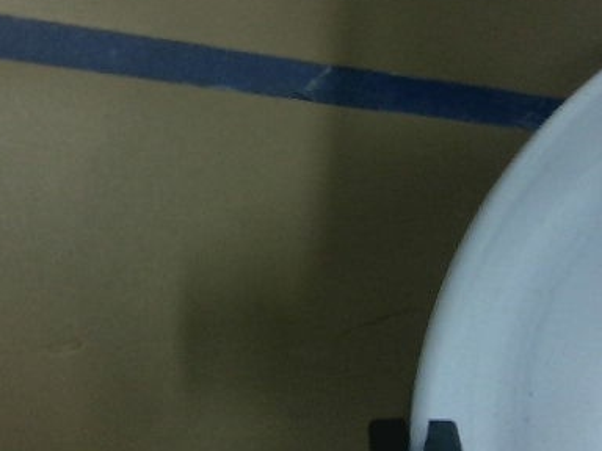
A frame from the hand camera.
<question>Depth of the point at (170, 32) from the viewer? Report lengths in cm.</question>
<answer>17.0 cm.</answer>
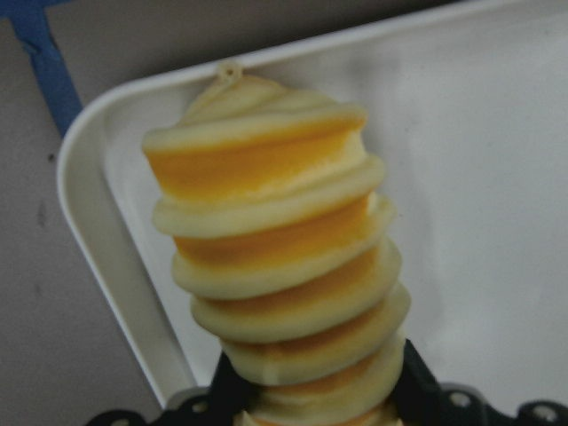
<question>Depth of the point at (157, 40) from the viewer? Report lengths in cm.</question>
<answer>11.6 cm.</answer>
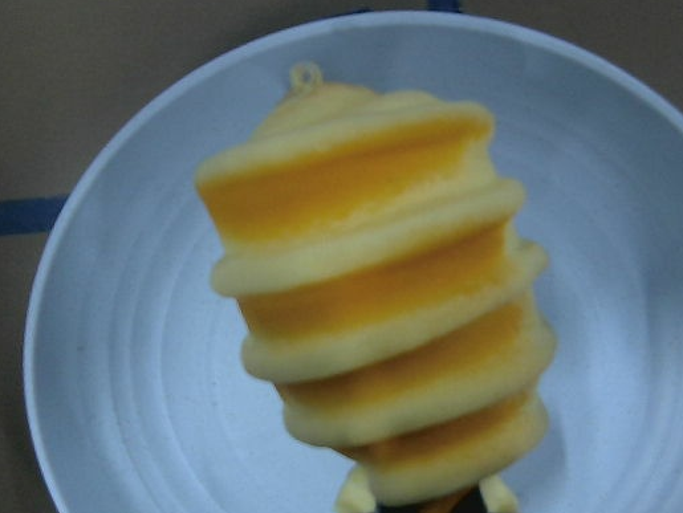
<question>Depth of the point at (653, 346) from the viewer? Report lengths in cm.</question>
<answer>17.2 cm.</answer>
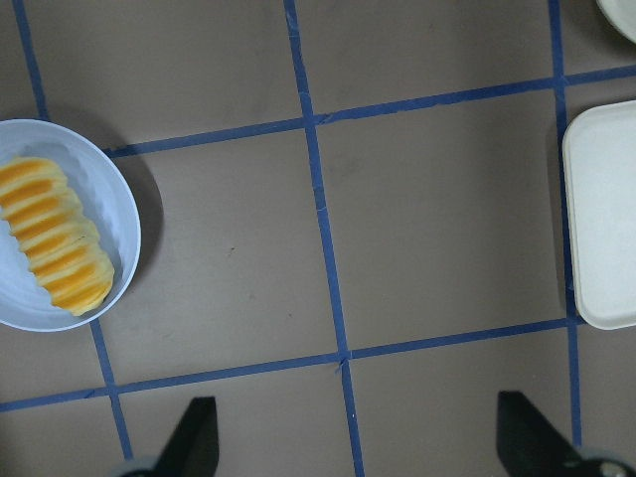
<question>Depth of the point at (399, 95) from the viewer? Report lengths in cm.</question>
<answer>43.4 cm.</answer>
